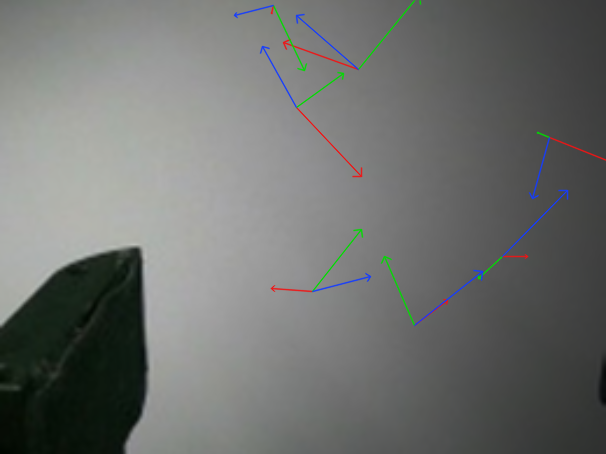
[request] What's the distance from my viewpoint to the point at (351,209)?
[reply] 23.2 centimeters.
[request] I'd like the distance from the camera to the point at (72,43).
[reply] 33.2 centimeters.
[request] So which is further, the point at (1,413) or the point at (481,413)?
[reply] The point at (481,413).
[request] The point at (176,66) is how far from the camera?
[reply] 30.6 centimeters.
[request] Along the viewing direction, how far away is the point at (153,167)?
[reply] 26.1 centimeters.
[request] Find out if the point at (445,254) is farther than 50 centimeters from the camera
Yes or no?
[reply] No.
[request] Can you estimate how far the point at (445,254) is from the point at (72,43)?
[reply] 21.4 centimeters.
